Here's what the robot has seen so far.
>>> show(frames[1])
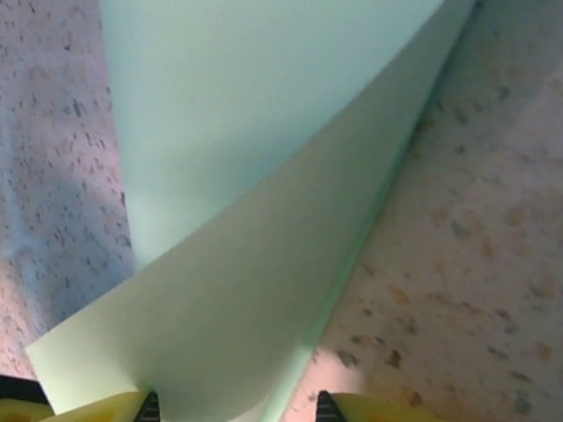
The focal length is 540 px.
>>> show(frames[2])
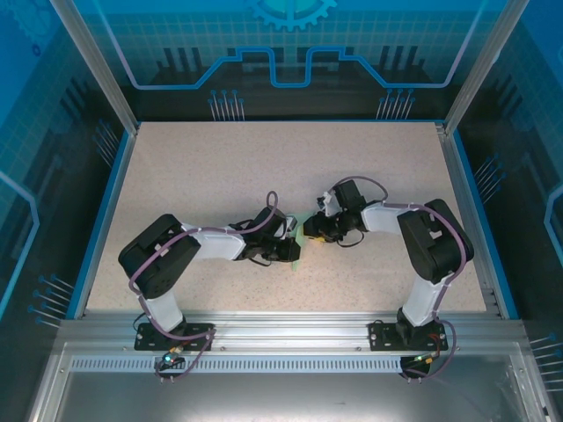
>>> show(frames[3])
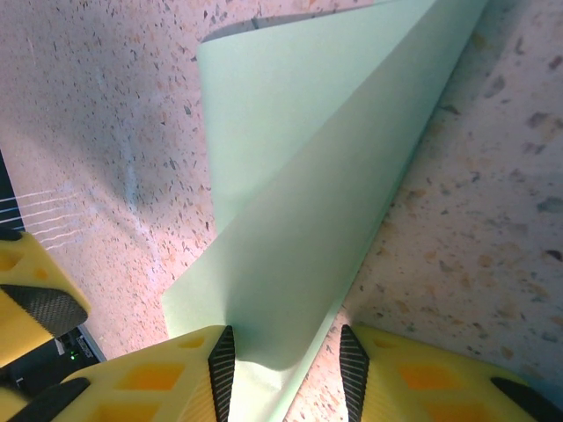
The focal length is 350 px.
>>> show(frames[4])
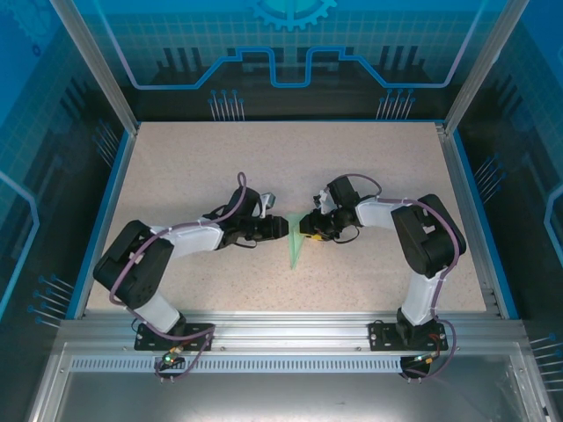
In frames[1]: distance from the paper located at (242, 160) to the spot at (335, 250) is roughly 2.6 centimetres
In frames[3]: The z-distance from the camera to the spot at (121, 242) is 21.5 centimetres.
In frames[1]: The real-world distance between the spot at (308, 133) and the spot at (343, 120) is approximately 1.2 centimetres.
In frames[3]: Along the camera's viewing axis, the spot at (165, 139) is 13.6 centimetres out.
